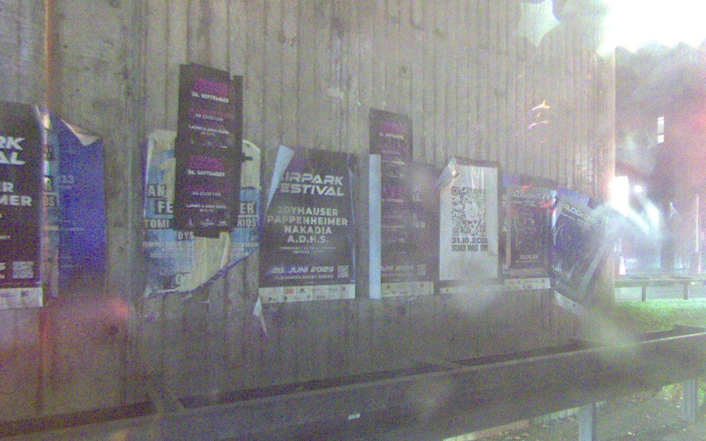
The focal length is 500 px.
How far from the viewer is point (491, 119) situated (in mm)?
3648

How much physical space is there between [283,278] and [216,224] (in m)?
0.46

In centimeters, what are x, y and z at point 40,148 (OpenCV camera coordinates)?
(-137, -30, 225)

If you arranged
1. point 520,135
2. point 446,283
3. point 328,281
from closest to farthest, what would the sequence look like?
1. point 328,281
2. point 446,283
3. point 520,135

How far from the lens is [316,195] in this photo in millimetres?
2895

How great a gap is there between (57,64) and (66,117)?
9.0 inches

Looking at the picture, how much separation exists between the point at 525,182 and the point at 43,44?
3074mm

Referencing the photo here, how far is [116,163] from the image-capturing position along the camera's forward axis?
94.9 inches

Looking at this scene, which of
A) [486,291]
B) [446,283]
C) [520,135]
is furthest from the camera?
[520,135]

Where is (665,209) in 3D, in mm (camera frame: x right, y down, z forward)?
(26804, -889, 42100)

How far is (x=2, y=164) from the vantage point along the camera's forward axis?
7.04ft

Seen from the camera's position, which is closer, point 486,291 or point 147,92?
point 147,92

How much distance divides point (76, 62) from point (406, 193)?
1900mm

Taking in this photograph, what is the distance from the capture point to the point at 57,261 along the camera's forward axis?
228cm

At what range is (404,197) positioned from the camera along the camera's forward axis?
316 centimetres

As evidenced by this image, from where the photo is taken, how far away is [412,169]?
3.25 m

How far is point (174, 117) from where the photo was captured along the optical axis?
2489 millimetres

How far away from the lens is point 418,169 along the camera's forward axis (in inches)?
129

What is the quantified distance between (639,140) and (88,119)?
5004cm

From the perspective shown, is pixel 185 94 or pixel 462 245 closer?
pixel 185 94

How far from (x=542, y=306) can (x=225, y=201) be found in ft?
8.59

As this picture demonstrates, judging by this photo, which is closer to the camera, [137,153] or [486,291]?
[137,153]

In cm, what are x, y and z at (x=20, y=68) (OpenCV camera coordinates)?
(-141, -62, 220)
